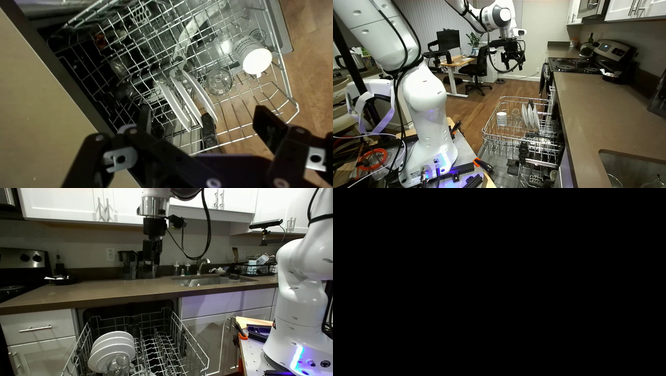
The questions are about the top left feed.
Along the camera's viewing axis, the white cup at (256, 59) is 527 mm out.
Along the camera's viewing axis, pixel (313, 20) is 1070 mm out.
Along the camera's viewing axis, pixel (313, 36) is 1104 mm out.
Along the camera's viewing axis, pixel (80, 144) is 464 mm out.
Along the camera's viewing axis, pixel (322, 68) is 1162 mm out.
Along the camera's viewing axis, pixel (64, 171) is 517 mm out.
